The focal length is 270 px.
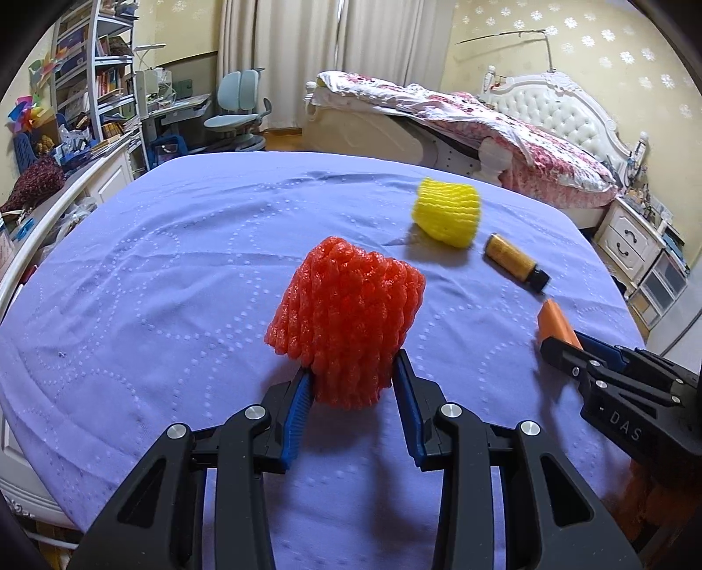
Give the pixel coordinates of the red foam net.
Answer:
[347, 320]

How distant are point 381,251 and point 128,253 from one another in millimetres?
247

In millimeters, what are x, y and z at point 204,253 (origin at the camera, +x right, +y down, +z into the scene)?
(-125, -35, 202)

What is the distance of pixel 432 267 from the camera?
21.6 cm

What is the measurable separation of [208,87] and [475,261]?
2.82 meters

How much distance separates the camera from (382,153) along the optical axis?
1.04 m

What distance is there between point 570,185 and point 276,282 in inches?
47.46

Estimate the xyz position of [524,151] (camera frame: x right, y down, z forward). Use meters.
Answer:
(0.457, -0.381, 0.531)

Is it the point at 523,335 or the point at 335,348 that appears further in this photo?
the point at 523,335

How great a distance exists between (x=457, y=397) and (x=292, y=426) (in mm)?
104

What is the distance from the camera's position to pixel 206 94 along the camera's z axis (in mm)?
1713

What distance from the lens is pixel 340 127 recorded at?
4.537 ft

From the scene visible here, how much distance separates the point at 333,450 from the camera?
116mm

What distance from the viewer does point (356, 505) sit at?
0.321 feet

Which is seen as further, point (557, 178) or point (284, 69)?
point (284, 69)

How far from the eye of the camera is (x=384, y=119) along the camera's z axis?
944mm

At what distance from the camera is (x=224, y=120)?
1.62 m

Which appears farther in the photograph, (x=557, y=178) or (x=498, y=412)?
(x=557, y=178)
